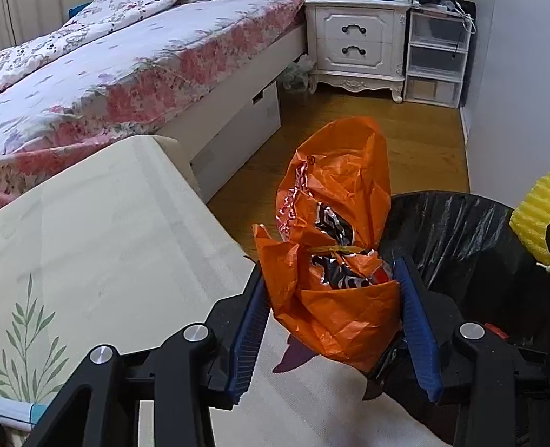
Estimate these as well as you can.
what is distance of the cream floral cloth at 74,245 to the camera approximately 0.242 m
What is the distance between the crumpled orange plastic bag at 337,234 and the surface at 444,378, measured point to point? approximately 0.060 m
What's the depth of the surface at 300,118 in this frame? approximately 1.590 m
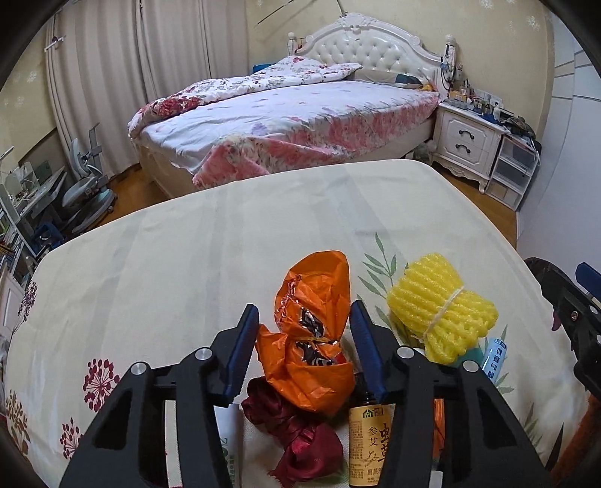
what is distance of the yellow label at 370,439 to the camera approximately 0.084 m
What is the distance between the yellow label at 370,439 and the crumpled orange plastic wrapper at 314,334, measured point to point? approximately 0.066 m
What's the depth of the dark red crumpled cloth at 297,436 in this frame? approximately 0.090 m
